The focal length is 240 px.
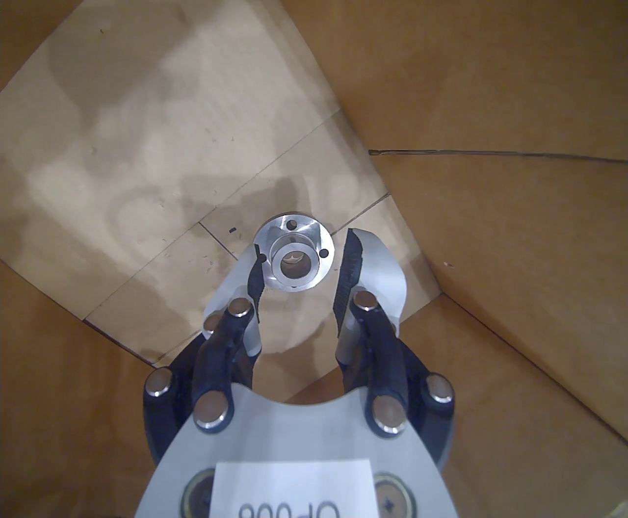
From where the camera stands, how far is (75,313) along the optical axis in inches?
5.97

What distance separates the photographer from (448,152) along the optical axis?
87 millimetres

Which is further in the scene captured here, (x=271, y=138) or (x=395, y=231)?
(x=395, y=231)

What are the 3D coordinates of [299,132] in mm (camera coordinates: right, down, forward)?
(-4, -68, 136)

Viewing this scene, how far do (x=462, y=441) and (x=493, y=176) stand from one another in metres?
0.14

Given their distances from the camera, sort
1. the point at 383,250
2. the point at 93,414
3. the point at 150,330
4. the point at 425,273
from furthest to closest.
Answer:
the point at 425,273 → the point at 150,330 → the point at 93,414 → the point at 383,250

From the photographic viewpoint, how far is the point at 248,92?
0.12 metres

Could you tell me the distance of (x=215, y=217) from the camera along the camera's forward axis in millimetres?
146

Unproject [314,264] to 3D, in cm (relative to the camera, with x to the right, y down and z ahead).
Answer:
(0.5, 0.9, 14.5)

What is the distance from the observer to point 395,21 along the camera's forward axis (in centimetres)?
6.7

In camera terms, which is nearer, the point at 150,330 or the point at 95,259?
the point at 95,259

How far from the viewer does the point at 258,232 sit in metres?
0.15

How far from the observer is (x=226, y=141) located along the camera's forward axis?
0.13 m

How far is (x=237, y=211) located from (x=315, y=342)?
0.12 metres

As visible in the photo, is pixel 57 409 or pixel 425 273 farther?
pixel 425 273

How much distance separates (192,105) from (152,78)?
0.072 ft

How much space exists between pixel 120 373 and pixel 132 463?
56 mm

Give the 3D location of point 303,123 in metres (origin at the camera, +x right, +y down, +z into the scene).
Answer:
(-0.002, -0.073, 0.135)

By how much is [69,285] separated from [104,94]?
4.65 inches

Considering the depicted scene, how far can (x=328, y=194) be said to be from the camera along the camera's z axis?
0.15 metres

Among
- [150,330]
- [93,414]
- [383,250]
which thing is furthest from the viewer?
[150,330]

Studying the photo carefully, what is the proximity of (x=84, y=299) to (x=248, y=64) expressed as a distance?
0.18m

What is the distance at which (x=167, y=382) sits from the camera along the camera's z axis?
67 millimetres
